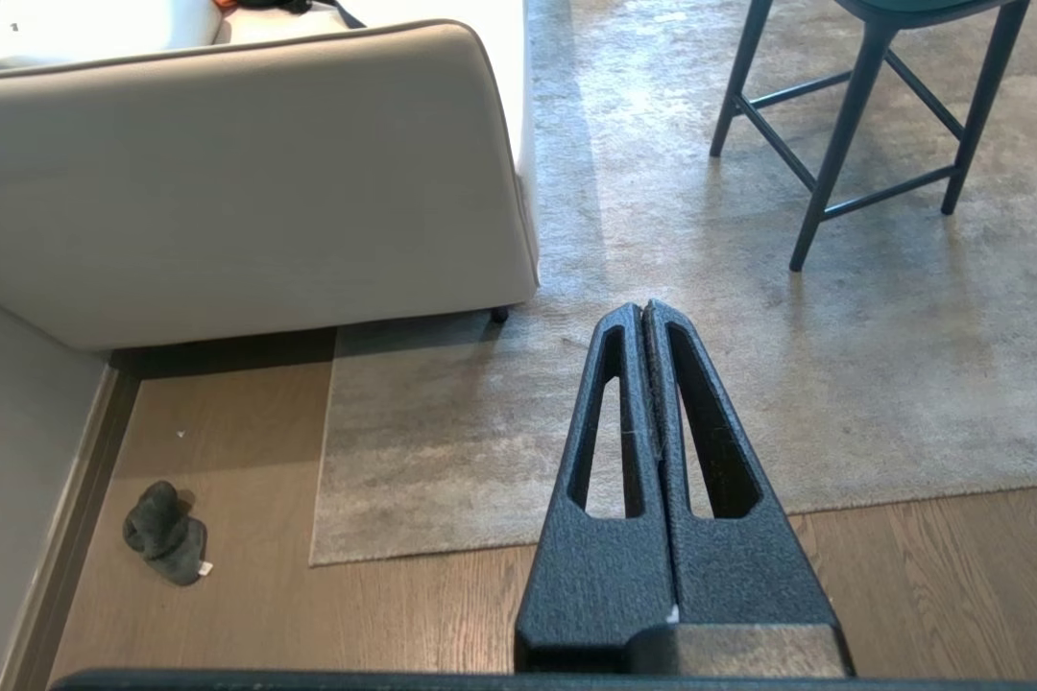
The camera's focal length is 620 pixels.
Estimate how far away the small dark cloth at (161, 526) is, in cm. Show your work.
True size ≈ 14.4 cm
Opposite edges: (138, 503), (200, 565)
Size in the image = √((200 - 138)² + (565 - 503)²) = 88 px
Distance = focal length · true size / size in the image = 620 · 14.4 / 88 = 101.5 cm
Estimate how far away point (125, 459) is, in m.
1.16
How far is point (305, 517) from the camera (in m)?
1.09
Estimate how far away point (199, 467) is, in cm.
114.6
